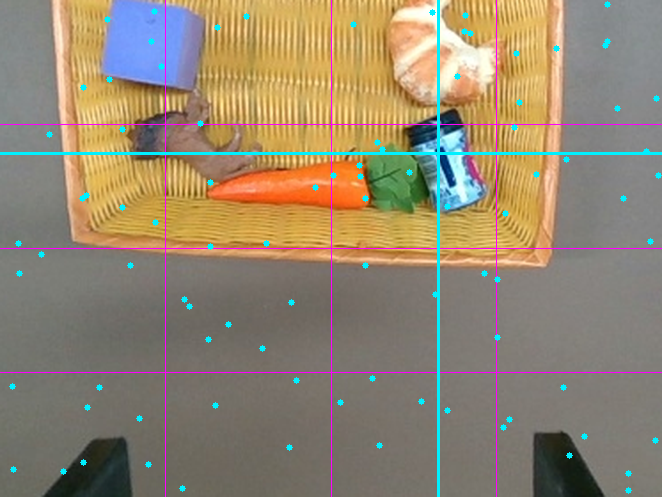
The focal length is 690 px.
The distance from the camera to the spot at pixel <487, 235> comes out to fifty-eight centimetres.
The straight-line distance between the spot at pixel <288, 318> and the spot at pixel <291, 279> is four centimetres.
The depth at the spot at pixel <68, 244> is sixty-five centimetres.
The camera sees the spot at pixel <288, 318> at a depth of sixty-four centimetres.
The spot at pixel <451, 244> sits fifty-seven centimetres from the camera.
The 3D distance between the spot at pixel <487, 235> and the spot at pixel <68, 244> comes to thirty-eight centimetres.
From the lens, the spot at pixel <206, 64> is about sixty centimetres away.
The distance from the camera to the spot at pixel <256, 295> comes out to sixty-four centimetres.
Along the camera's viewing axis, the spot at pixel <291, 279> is sixty-three centimetres out.
